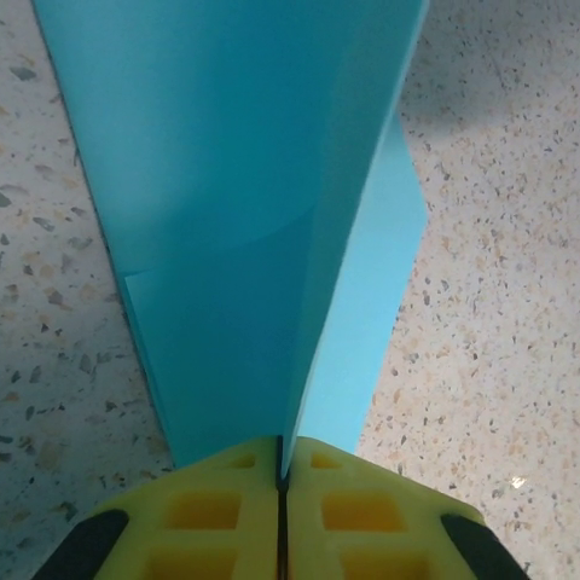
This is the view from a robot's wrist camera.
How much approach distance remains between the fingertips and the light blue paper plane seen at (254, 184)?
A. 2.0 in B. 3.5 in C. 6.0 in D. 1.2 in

A. 2.0 in

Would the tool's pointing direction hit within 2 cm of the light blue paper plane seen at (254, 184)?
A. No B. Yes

A. No

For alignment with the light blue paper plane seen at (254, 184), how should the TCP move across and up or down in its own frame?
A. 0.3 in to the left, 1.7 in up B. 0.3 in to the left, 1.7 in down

A. 0.3 in to the left, 1.7 in up

